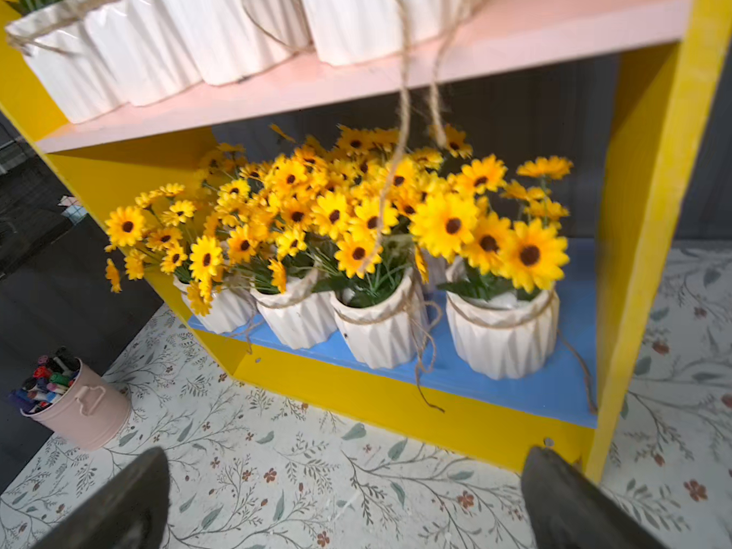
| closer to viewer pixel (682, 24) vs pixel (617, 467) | Pixel (682, 24). |
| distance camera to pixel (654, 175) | 16.2 centimeters. |
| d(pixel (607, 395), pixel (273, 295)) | 30.7 centimeters. |
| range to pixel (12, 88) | 33.0 centimeters. |
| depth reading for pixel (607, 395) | 26.8 centimeters. |
